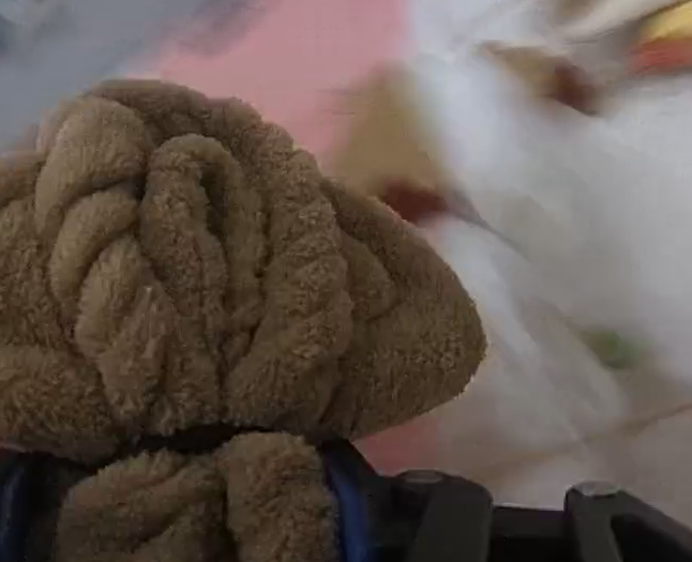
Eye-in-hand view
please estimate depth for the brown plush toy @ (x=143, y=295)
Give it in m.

Around 0.107 metres.

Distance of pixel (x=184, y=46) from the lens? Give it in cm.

64.9 centimetres.

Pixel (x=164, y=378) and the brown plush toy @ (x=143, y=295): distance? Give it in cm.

Somewhere around 1.2 centimetres.

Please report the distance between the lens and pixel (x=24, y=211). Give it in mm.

Its depth is about 111 millimetres.

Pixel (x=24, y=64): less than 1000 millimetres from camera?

no

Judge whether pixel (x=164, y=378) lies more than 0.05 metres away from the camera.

yes

